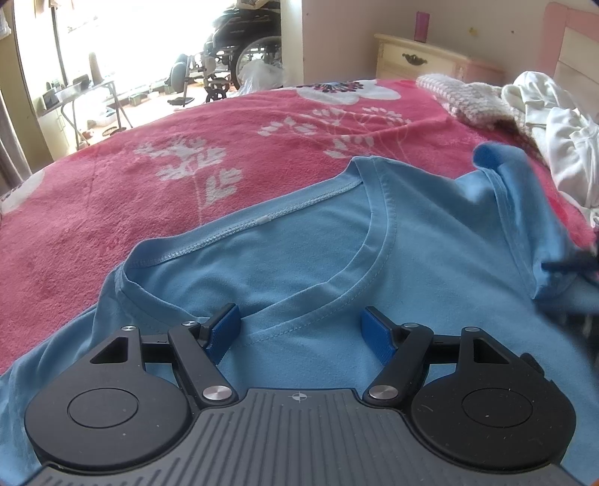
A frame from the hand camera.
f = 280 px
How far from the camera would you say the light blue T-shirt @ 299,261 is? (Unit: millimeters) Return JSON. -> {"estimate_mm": 178}
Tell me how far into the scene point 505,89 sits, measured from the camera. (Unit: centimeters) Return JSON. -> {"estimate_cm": 34.4}
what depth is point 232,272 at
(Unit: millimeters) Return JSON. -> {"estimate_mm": 173}
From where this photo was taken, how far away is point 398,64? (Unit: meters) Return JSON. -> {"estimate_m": 1.092}
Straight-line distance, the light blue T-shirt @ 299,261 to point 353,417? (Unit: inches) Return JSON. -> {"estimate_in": 5.1}
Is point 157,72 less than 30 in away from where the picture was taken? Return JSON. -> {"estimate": false}
